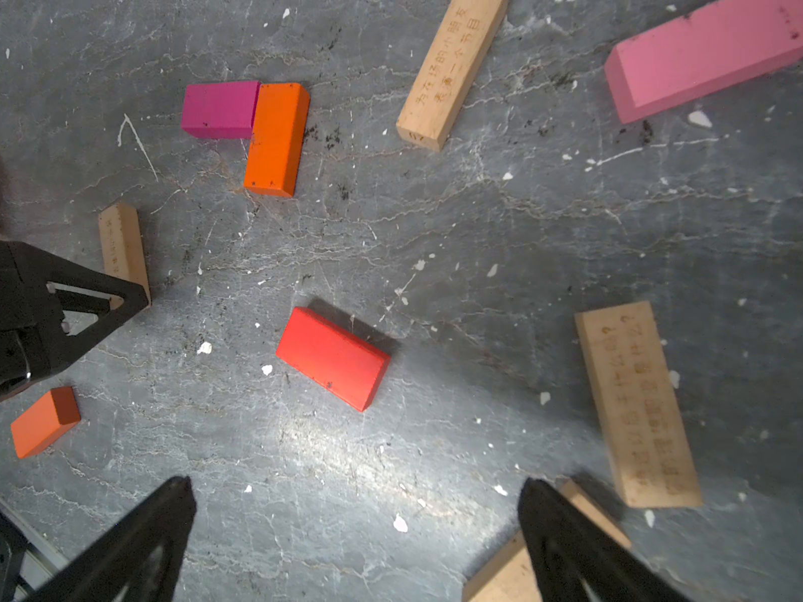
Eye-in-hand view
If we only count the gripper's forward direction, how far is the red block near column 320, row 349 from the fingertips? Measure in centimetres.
9.3 centimetres
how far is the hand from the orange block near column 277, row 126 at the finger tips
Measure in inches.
7.5 inches
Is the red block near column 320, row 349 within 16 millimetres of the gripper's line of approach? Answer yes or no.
no
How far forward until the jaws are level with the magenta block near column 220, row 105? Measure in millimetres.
185 millimetres
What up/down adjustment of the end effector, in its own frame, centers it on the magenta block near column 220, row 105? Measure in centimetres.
9.6 centimetres up
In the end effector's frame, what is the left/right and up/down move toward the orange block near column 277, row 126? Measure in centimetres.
5.3 centimetres to the left; 8.5 centimetres up
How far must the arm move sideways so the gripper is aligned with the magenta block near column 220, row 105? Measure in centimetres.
9.3 centimetres to the left
